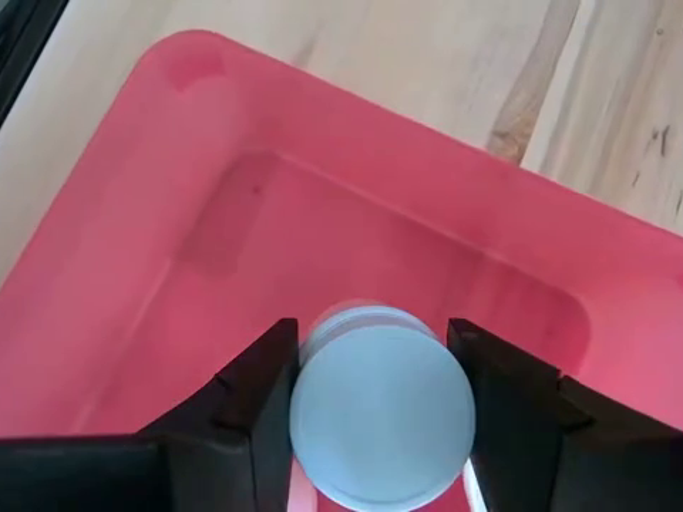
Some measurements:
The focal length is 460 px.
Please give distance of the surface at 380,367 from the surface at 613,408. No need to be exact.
4 centimetres
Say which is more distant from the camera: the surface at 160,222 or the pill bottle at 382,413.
The surface at 160,222
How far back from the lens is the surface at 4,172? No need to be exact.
21 centimetres
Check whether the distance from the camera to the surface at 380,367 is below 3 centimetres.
No
